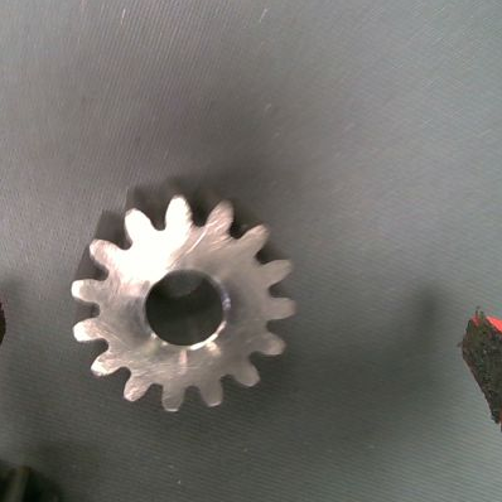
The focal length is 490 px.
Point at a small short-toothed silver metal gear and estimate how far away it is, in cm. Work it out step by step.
Pixel: (207, 250)
Endpoints: (172, 200), (190, 386)
Apparent size = √((190 − 172)² + (386 − 200)²) = 187 px
Real size ≈ 3.6 cm
Distance from the camera = focal length × real size / apparent size = 490 × 3.6 / 187 = 9.4 cm
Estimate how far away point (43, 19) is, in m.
0.104
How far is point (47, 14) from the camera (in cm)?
10.4
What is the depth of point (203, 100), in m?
0.111
